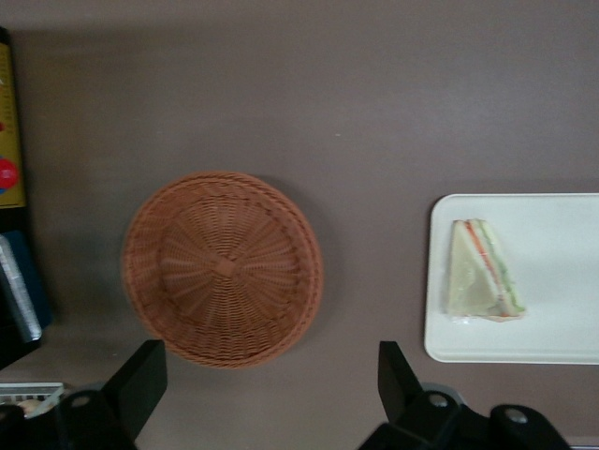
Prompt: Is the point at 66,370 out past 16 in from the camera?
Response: yes

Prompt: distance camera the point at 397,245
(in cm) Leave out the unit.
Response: 55.1

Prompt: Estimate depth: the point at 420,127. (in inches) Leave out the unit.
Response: 20.4

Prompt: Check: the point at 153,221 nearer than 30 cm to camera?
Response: no

